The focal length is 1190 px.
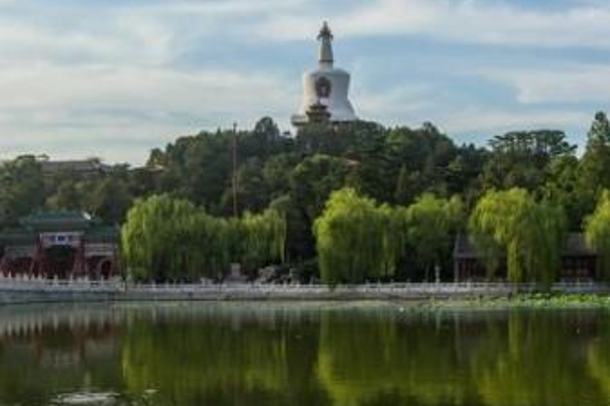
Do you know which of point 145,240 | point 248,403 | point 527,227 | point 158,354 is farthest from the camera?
point 145,240

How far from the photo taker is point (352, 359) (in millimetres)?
28022

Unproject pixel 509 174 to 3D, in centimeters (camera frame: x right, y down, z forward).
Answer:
(1346, -184, 7838)

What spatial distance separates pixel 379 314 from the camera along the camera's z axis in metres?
49.0

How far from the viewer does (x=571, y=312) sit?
157ft

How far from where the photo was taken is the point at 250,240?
69581mm

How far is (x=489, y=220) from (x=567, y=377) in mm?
35368

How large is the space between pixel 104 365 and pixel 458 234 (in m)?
41.2

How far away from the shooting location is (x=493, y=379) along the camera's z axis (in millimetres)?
23354

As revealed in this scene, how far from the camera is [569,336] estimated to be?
34.6 m

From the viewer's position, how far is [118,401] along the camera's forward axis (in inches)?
845

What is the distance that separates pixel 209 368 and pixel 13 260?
180 feet

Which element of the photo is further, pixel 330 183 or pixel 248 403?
pixel 330 183

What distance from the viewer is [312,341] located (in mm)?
34201

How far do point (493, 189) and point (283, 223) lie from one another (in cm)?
1309

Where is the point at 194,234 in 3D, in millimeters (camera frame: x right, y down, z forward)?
(-6243, 1799, 67558)

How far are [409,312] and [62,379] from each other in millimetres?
25814

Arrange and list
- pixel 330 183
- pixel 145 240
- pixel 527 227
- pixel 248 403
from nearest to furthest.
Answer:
pixel 248 403
pixel 527 227
pixel 145 240
pixel 330 183

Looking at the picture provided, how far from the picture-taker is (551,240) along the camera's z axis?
57194 millimetres

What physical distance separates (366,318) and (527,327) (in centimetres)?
898

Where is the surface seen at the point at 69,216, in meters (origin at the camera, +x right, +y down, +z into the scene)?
(-15.35, 0.89, 78.05)

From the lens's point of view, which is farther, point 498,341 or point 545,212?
point 545,212

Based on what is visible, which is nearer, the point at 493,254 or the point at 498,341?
the point at 498,341
